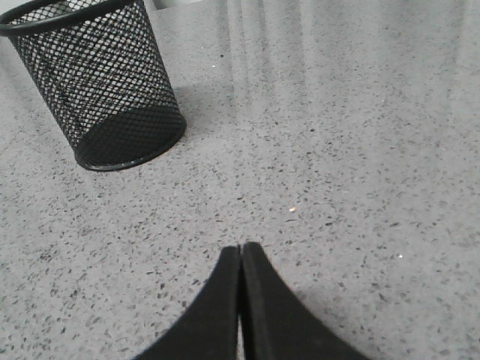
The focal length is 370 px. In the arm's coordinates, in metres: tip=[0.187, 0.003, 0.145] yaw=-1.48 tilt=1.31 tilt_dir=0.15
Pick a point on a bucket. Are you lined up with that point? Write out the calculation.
Bucket: at (102, 85)
Spot straight below the gripper: (266, 331)
Gap right in the image ~ -0.077 m
Gap up in the image ~ 0.134 m
Image right, in the arm's axes = (cos(yaw), sin(yaw)) = (cos(-1.48), sin(-1.48)) = (0.091, -0.996)
Image up, in the arm's axes = (-sin(yaw), cos(yaw)) = (0.996, 0.091)
Move = gap right * image right + gap up * image up = -0.077 * (0.091, -0.996) + 0.134 * (0.996, 0.091) = (0.126, 0.089) m
New position = tip + move = (0.187, 0.003) + (0.126, 0.089) = (0.313, 0.092) m
Length of the move = sqrt(0.126**2 + 0.089**2) = 0.154 m
Lined up (within 0.02 m)? 0.154 >= 0.02, so no
